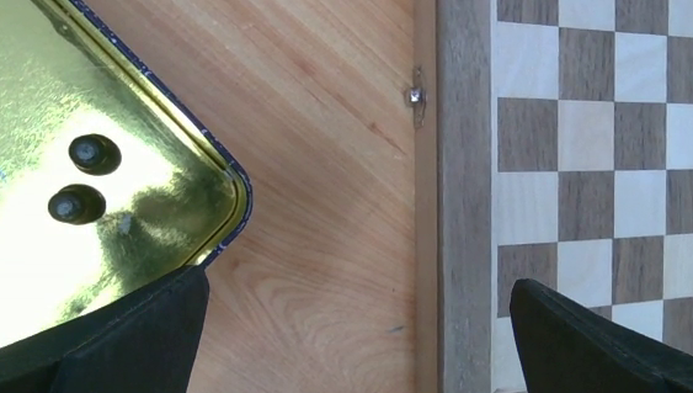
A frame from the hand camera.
Q1. What's farther from the viewpoint: point (181, 389) or point (403, 368)?
A1. Point (403, 368) lies farther out.

Q2. Determine the distance from point (677, 30) to point (403, 368).
A2. Best guess: 0.201 m.

Q3. Find out if point (592, 43) is farther than 0.41 m from the camera
Yes or no?
A3. No

Q4. What's the depth to point (193, 26)?
A4. 0.209 m or so.

